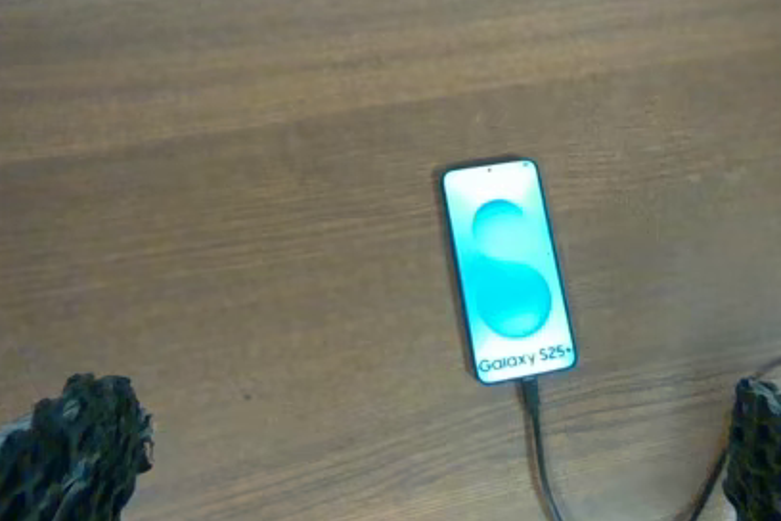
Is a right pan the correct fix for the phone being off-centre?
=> yes
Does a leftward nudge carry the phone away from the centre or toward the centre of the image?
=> toward the centre
